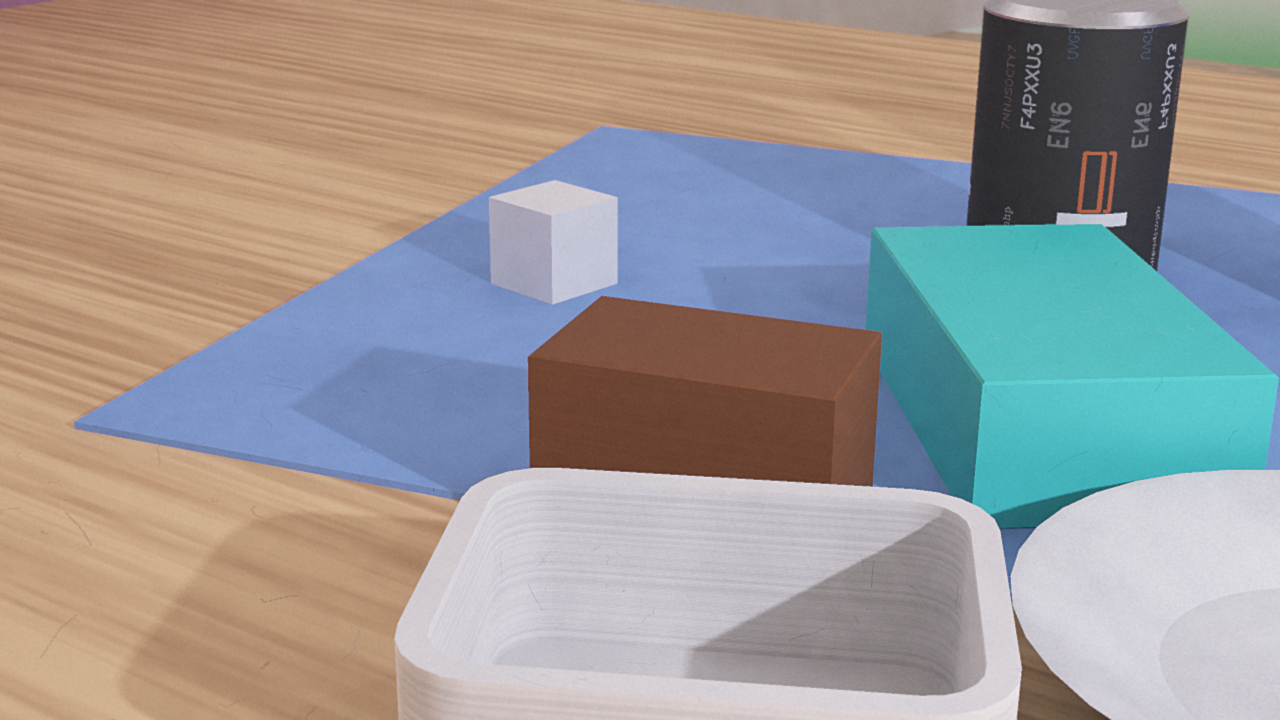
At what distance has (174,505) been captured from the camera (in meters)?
0.487

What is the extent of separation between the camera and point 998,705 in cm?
31.1

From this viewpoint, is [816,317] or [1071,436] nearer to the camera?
[1071,436]

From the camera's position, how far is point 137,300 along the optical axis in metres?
0.650

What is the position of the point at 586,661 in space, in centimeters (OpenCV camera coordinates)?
(-1.3, 7.1, 40.4)

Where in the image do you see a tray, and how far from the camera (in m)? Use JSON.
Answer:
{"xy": [708, 603], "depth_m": 0.404}

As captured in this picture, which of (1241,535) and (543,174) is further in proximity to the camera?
(543,174)

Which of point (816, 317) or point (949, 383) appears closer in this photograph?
point (949, 383)

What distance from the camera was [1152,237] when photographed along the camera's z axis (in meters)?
0.643

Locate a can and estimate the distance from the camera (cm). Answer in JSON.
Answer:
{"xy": [1077, 115], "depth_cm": 61.4}

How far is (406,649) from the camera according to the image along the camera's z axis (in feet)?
1.070

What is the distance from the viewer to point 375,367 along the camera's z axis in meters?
0.581

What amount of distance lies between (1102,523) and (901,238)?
0.164 m

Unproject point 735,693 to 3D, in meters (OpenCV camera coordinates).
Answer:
(0.017, 0.061, 0.313)

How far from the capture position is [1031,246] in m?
0.567

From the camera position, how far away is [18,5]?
1.253 meters

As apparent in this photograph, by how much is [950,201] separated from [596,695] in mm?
505

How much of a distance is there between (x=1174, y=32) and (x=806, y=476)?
277 mm

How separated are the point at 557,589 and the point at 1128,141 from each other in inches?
12.52
